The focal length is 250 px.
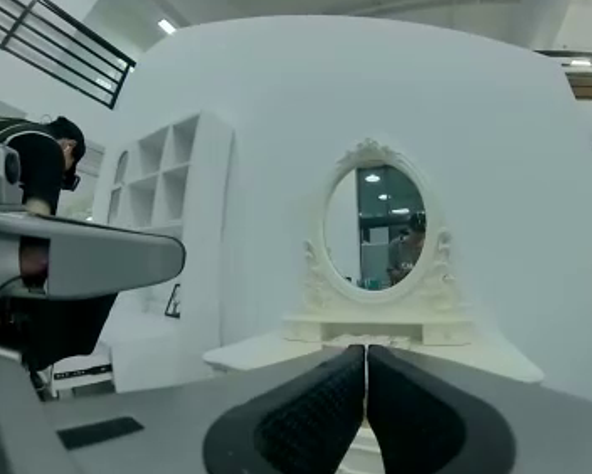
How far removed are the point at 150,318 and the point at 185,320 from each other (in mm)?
365

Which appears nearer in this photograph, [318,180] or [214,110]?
[318,180]

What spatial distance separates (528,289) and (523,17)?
572.7 centimetres

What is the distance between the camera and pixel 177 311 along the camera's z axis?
148.6 cm

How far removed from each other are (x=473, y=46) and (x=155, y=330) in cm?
211.3

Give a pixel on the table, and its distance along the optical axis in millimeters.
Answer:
(379, 337), 824 millimeters

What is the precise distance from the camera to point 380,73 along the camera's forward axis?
112.4 cm

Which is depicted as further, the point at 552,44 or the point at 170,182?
the point at 552,44

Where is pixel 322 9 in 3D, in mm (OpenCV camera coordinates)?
(245, -4442, 3922)

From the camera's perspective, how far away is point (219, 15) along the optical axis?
4.004m

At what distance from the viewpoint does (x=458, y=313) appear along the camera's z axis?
0.797 m

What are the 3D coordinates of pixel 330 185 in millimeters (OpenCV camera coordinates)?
(153, -236, 1144)

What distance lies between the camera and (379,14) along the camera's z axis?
12.478 feet

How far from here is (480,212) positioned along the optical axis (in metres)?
0.818

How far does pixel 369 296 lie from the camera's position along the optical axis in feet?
3.213

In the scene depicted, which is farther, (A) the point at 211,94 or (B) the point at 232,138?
(A) the point at 211,94

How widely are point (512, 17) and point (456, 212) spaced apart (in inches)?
218.04

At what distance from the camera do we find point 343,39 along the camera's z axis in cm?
129.3
